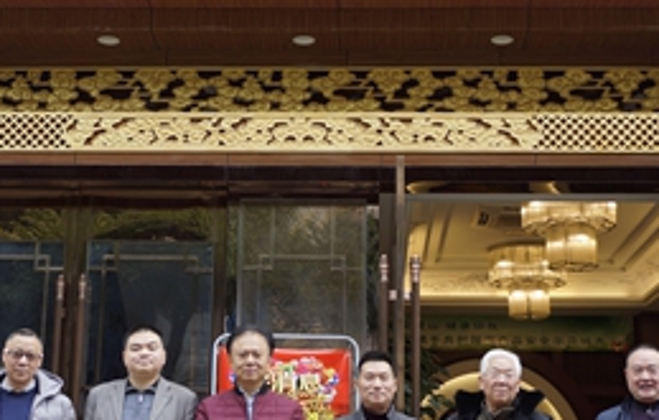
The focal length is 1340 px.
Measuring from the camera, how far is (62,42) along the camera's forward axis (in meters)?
7.78

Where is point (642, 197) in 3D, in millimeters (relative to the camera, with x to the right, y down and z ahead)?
(1797, -77, 7823)

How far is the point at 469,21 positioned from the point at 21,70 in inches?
107

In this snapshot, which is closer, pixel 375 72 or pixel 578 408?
pixel 375 72

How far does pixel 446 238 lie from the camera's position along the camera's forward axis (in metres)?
11.2

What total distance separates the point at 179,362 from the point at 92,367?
1.65ft

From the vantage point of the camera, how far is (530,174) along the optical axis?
770 cm

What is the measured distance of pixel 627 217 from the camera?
33.2 feet

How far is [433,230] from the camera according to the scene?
10854mm

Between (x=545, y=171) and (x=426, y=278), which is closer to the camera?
(x=545, y=171)

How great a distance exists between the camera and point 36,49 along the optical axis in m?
7.89

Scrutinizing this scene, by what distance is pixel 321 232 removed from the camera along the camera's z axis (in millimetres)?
7933

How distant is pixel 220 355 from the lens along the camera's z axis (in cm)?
770

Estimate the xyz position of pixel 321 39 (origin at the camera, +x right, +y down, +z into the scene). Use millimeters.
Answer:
(-45, -994, 7764)

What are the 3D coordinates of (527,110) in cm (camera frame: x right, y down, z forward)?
(116, -59, 793)

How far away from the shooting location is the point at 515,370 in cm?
484

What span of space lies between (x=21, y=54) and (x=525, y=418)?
432 cm

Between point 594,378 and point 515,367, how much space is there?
8.41 meters

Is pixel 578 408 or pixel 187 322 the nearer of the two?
pixel 187 322

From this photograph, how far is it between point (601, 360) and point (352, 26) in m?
6.49

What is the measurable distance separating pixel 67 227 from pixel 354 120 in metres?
1.97
